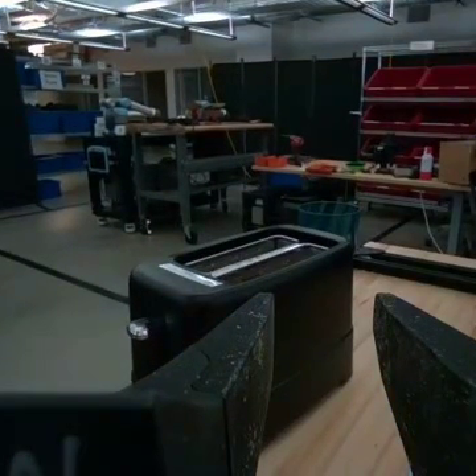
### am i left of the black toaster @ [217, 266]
no

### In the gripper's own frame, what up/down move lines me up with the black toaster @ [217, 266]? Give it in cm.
10.3 cm down

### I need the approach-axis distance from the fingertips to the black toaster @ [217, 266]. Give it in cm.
around 27.2 cm

